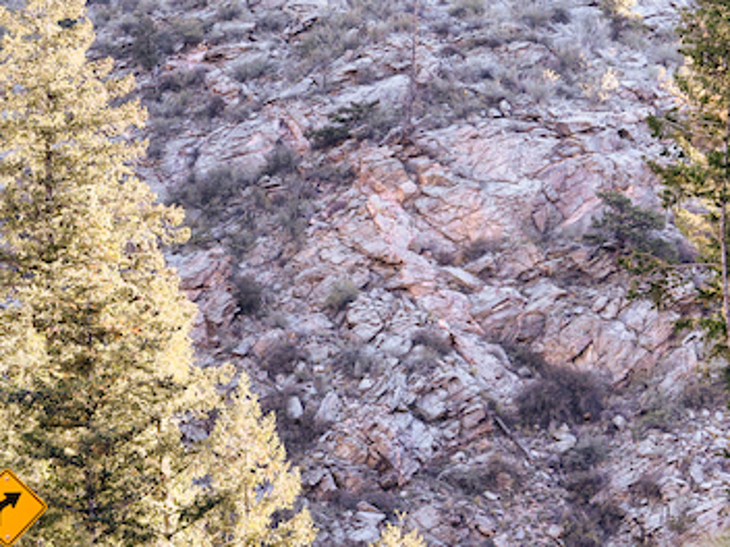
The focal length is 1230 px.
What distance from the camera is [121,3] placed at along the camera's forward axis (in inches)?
2752

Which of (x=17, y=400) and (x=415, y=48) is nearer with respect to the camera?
(x=17, y=400)

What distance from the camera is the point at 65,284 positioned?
22.3 meters

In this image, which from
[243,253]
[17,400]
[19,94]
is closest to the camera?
[17,400]

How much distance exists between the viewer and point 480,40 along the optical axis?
62464mm

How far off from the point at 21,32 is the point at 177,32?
131ft

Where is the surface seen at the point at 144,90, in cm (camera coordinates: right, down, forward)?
(-1110, -918, 6267)

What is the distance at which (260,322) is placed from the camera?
51.4 metres

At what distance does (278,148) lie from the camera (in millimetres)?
57449

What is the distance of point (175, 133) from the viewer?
59.9 meters

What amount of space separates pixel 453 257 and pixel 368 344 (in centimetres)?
577

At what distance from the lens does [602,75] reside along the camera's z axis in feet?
195

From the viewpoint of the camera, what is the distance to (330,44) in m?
62.7

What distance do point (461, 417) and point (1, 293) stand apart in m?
26.4

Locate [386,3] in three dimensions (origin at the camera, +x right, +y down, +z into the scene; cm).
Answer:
(116, -1420, 6583)

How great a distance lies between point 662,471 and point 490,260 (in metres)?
11.4

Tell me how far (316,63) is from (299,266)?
13.6 m

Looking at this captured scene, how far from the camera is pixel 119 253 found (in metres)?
24.0

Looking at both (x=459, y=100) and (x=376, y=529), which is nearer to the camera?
(x=376, y=529)

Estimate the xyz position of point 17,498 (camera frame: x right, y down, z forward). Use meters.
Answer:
(-3.92, 2.54, 13.79)

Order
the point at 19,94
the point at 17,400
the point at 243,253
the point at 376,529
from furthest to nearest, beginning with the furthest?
the point at 243,253, the point at 376,529, the point at 19,94, the point at 17,400

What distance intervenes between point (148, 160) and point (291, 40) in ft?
36.1

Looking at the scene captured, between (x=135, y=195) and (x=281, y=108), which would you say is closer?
(x=135, y=195)
